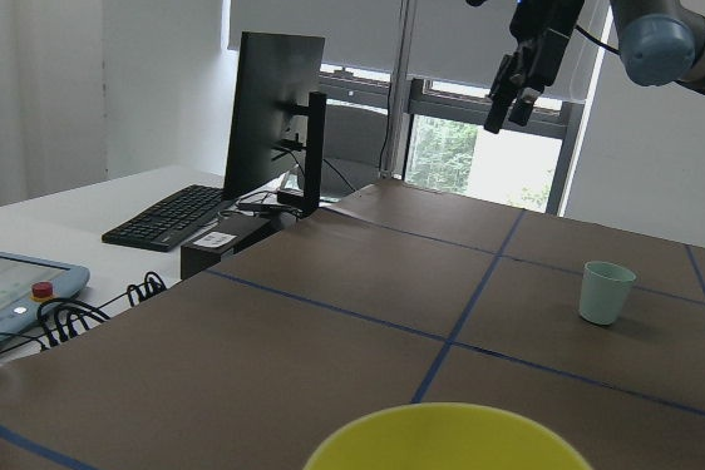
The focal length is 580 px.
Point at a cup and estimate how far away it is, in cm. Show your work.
Pixel: (609, 281)
Opposite edges: (581, 289), (626, 297)
Apparent size = sqrt((626 - 581)^2 + (297 - 289)^2) = 46 px
Actual size: about 6.8 cm
Depth = focal length * actual size / apparent size = 580 * 6.8 / 46 = 85.7 cm
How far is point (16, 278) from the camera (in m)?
0.925
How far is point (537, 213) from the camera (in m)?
1.450
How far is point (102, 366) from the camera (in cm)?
62.8
